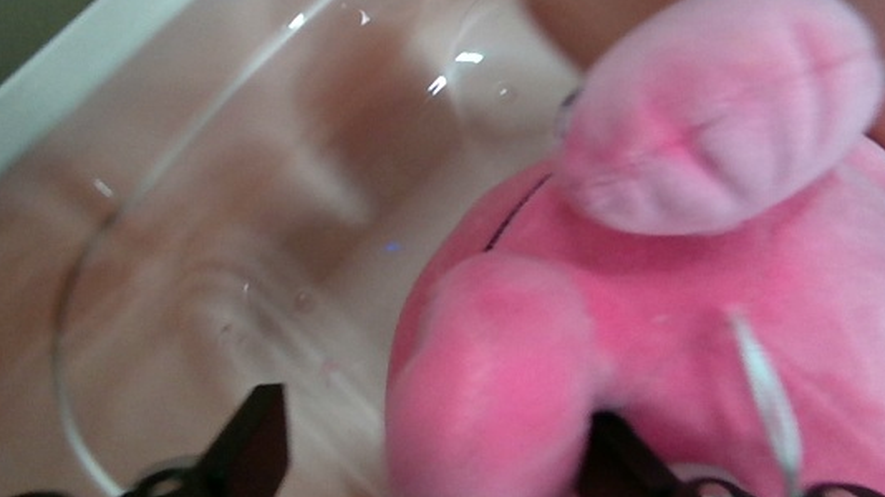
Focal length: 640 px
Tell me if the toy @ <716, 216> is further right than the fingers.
Yes.
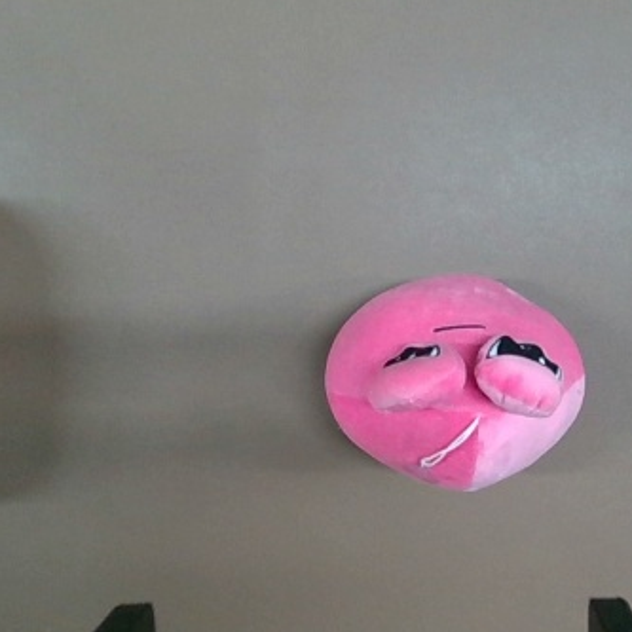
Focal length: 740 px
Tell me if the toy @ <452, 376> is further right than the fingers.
Yes.
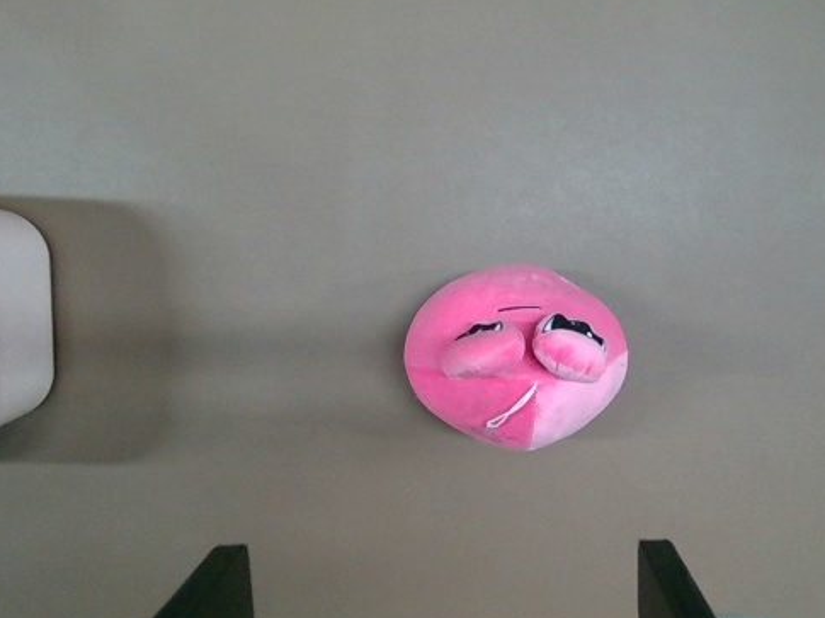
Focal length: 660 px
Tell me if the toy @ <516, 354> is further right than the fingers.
Yes.
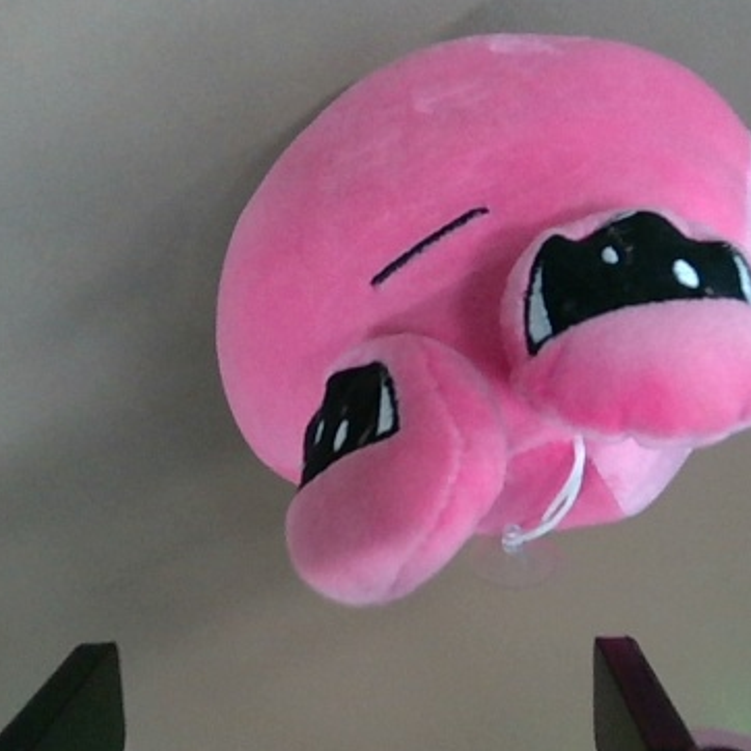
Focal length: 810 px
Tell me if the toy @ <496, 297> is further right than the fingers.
Yes.
